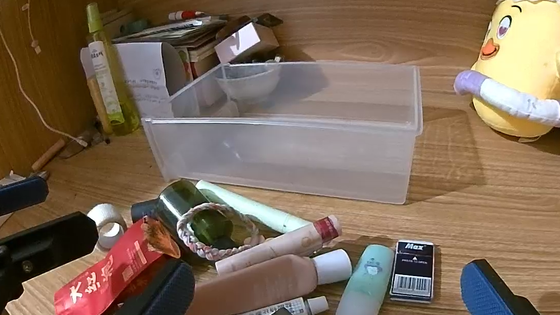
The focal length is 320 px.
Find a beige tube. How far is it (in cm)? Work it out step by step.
Position in the image: (305, 240)
Endpoints: (219, 273), (339, 226)
Apparent span = √((339 − 219)² + (273 − 226)²) = 129 px
Physical span ≈ 8.2 cm
Distance from the camera = focal length × physical span ÷ apparent span = 320 × 8.2 ÷ 129 = 20.3 cm
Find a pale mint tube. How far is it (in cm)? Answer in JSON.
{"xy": [276, 219], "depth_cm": 23.9}
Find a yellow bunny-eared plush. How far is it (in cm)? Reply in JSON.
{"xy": [530, 50], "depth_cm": 25.8}
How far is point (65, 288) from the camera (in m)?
0.191
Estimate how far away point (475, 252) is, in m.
0.217
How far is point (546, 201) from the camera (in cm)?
25.1
